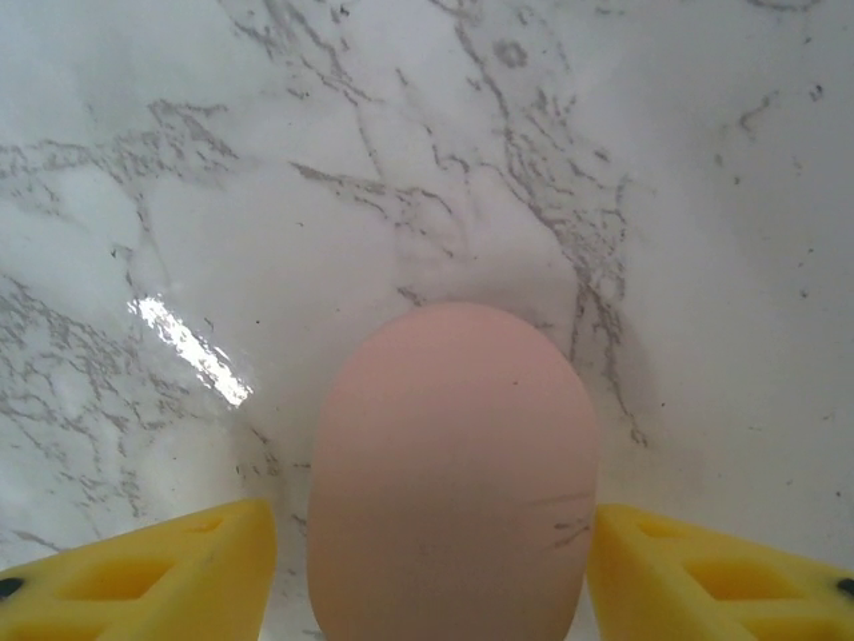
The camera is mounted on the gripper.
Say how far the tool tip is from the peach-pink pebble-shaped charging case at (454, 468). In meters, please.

0.026

